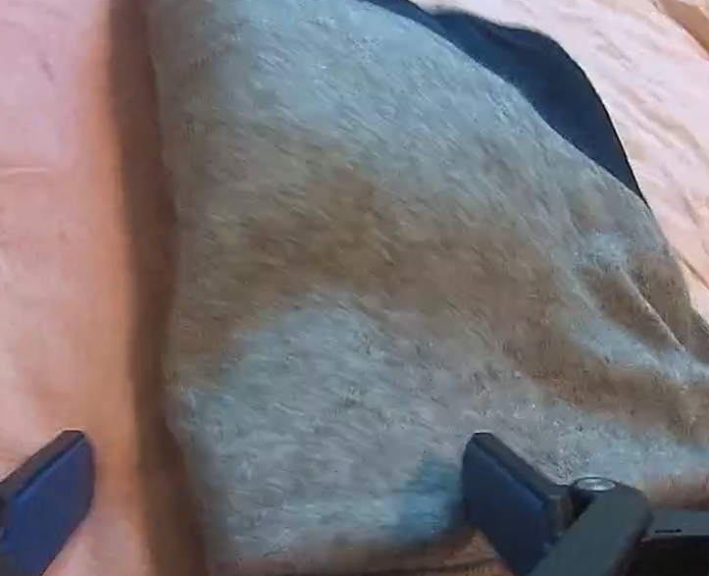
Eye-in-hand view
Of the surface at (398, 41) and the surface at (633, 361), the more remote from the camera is the surface at (398, 41).
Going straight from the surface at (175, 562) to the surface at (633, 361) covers 134mm.
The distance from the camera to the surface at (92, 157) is 207mm.
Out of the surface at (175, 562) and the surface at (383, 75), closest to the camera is the surface at (175, 562).
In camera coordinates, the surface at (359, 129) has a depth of 201mm.
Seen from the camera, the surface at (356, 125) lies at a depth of 201mm.
